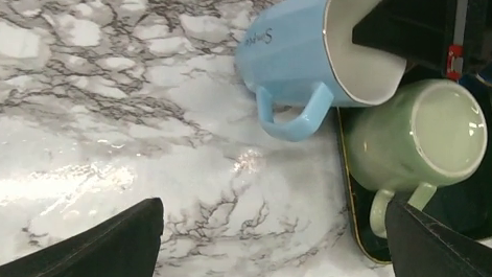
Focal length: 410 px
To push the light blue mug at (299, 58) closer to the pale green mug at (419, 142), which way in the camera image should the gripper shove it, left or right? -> right
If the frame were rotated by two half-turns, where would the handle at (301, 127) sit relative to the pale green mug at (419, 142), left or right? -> left
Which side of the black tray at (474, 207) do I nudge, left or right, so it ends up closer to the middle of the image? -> right
